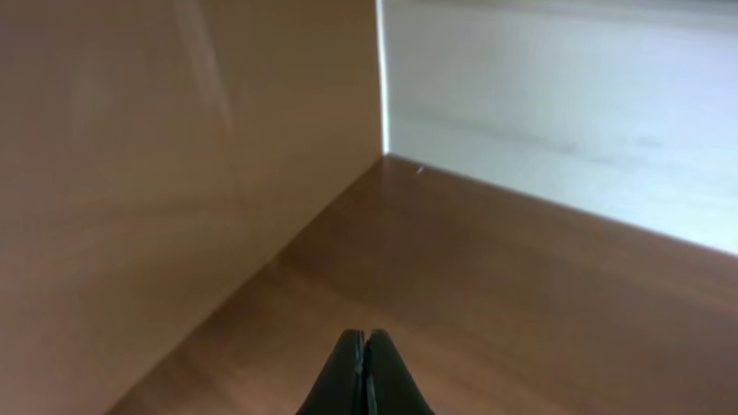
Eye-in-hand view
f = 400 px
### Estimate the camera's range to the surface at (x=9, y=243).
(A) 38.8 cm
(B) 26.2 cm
(A)

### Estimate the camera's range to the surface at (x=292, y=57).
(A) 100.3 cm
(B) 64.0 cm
(B)

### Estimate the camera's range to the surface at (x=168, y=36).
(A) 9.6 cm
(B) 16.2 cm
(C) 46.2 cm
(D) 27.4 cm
(C)

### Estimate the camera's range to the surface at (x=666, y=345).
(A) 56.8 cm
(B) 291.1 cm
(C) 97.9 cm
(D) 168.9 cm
(A)

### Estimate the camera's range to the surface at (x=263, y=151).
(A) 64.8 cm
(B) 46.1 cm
(A)

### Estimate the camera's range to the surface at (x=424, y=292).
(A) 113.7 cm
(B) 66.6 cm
(B)

